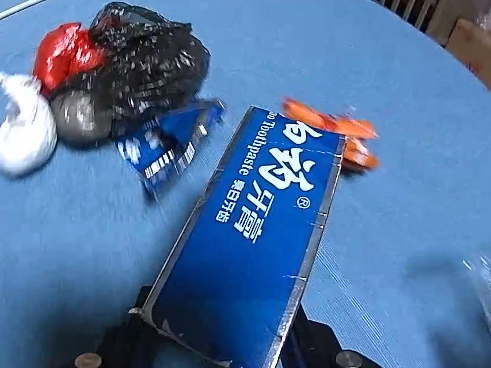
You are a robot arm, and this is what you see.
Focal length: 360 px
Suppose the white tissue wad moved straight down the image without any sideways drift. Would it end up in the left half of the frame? yes
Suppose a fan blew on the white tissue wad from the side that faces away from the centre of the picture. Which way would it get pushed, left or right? right
